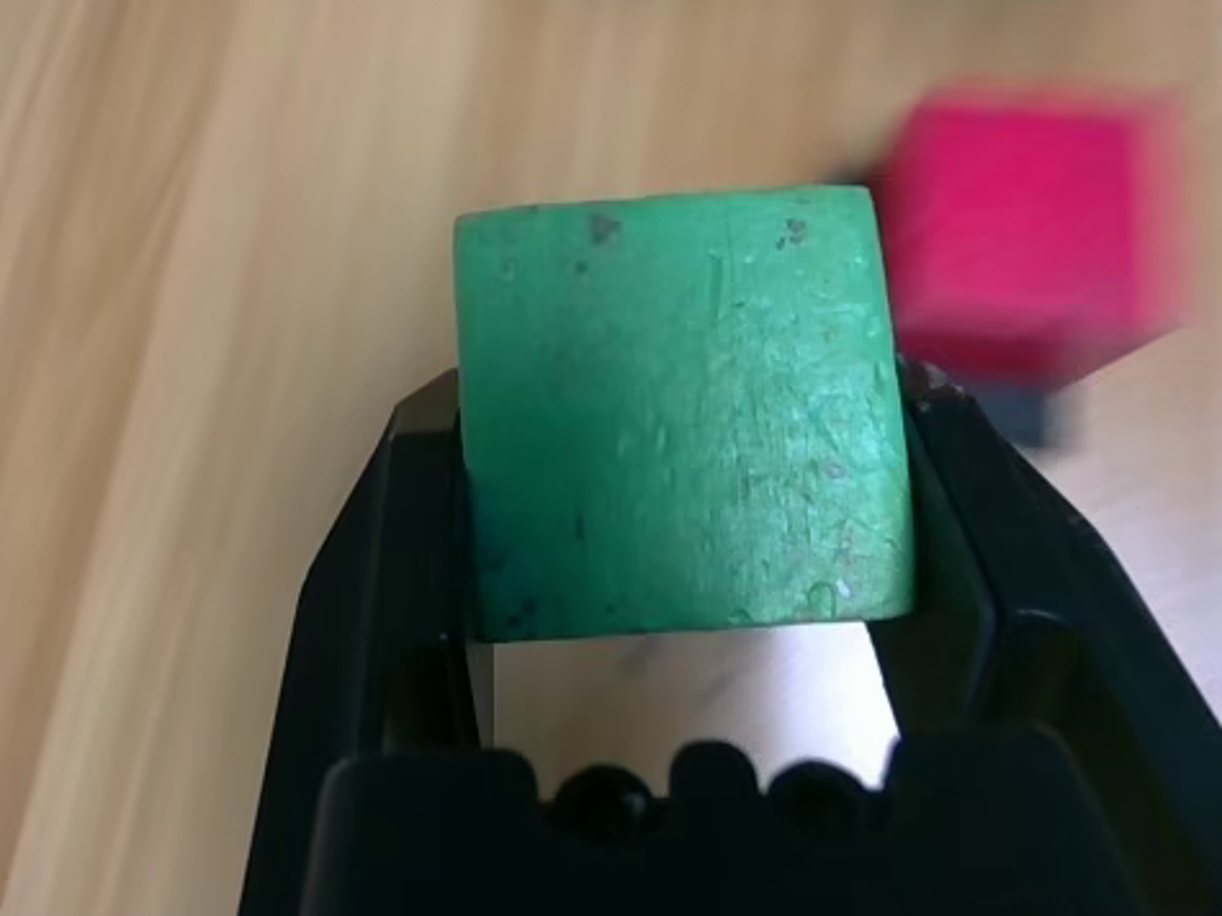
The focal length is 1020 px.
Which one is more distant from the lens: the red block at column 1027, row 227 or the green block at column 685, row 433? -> red block
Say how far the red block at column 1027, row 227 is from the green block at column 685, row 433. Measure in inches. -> 4.0
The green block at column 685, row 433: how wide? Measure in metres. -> 0.042
